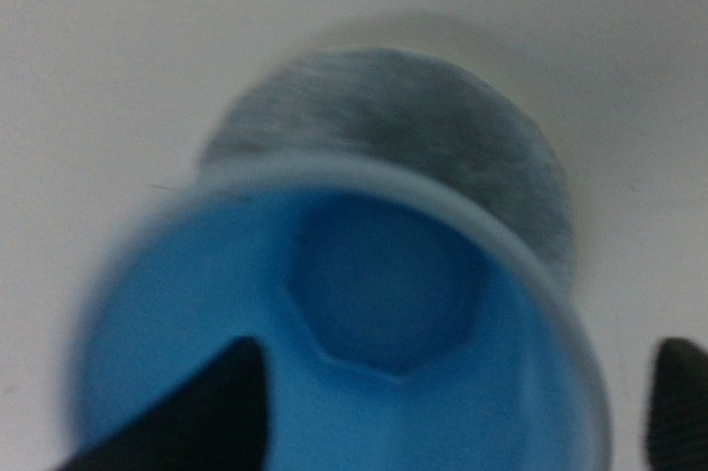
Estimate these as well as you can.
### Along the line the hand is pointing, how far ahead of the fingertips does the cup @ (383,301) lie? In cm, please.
4.9

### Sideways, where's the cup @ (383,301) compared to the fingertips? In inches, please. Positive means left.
+0.5

